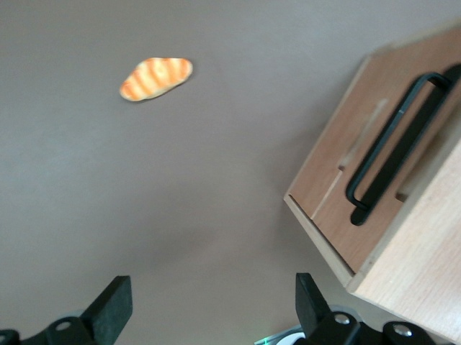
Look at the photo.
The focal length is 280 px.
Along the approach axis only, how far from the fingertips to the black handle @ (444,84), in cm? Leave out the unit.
15.8
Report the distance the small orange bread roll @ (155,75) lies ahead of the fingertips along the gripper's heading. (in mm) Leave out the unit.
383
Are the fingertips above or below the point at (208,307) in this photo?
above
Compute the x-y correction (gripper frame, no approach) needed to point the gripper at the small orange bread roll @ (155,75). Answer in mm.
left by 126, up by 177
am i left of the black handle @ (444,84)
yes
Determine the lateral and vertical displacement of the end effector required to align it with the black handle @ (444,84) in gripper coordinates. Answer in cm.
right by 24.1, up by 12.7
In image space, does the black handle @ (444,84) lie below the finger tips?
no
